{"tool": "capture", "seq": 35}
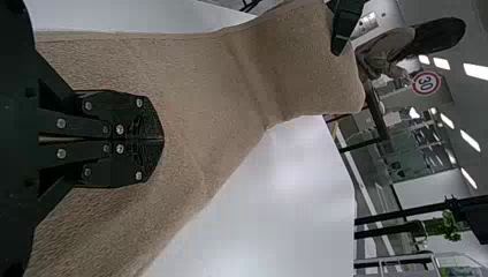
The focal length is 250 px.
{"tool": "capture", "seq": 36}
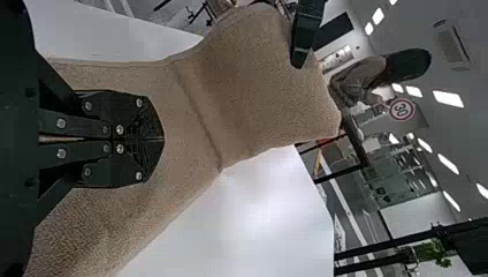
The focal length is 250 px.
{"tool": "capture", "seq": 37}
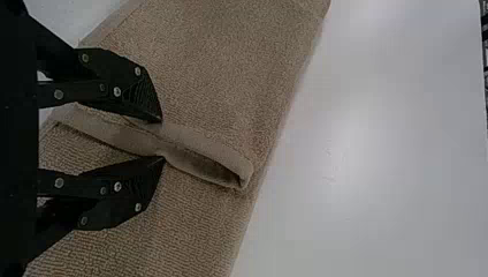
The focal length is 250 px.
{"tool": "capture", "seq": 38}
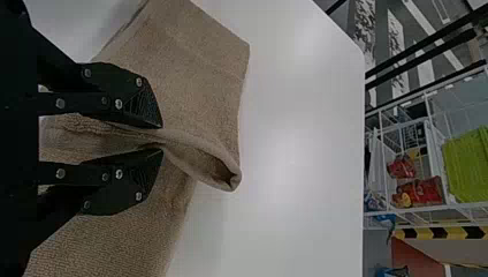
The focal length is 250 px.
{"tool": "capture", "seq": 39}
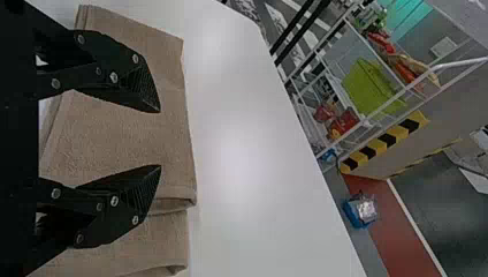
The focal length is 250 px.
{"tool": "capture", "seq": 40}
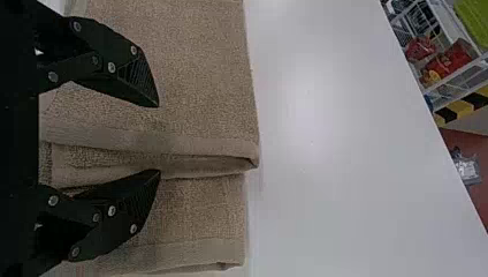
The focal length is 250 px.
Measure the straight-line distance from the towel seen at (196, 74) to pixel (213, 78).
1.7 centimeters
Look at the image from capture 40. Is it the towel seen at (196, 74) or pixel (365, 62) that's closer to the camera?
the towel seen at (196, 74)
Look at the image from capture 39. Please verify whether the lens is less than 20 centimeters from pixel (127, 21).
no
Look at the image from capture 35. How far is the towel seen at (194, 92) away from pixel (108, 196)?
13.9 centimeters
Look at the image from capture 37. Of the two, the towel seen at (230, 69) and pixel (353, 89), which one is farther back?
pixel (353, 89)
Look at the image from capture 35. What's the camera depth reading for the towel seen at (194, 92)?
27.0 centimeters
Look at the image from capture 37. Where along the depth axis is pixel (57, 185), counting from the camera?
11.4 centimeters
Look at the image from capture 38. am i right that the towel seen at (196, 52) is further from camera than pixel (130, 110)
yes
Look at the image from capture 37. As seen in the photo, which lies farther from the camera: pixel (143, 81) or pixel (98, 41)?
pixel (98, 41)
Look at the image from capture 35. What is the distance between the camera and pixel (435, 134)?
650.8 centimeters
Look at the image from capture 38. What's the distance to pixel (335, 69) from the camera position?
60.1 centimeters
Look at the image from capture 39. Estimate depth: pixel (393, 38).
211.5 centimeters
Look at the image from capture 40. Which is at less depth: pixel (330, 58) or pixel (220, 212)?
pixel (220, 212)
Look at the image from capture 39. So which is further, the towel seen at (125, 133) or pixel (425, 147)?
pixel (425, 147)
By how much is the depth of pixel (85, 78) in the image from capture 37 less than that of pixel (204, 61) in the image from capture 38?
23.1 centimeters
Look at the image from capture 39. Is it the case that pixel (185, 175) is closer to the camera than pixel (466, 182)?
yes
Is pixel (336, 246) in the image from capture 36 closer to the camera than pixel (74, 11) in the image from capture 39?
no
